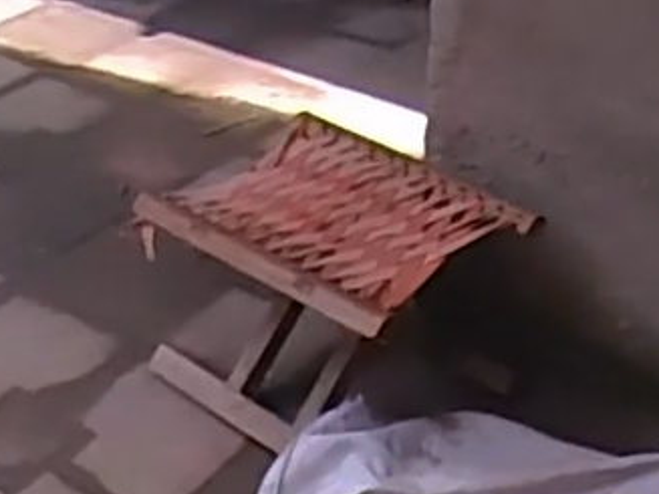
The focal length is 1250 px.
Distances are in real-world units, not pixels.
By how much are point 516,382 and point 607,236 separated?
0.200 m

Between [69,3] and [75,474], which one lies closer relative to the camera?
[75,474]

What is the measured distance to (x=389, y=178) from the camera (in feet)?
4.391

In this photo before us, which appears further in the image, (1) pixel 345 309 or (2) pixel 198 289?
(2) pixel 198 289

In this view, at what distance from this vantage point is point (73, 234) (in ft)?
5.357

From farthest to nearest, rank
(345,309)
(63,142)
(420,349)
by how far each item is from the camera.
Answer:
(63,142) → (420,349) → (345,309)

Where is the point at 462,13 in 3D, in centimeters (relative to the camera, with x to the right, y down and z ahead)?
(13.3, -23.4, 125.0)

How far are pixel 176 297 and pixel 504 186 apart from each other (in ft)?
1.454

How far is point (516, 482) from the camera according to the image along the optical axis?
4.034 ft

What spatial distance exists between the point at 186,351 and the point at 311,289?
30.2 centimetres

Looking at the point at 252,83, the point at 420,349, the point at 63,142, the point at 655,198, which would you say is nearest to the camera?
the point at 655,198

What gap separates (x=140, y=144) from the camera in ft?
5.983

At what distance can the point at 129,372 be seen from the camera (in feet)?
4.676

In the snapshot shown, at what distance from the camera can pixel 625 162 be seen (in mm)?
1265

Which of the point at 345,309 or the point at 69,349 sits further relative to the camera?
the point at 69,349

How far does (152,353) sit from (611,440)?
0.521 m

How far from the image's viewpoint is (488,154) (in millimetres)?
1335

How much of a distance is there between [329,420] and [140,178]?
2.036 feet

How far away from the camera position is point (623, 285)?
1.343 meters

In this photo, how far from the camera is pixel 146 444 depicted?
1.325m

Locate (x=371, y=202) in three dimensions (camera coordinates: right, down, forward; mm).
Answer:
(44, -46, 1296)

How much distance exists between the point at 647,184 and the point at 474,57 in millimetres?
217

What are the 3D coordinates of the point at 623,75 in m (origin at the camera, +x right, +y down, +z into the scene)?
(0.283, -0.165, 1.205)
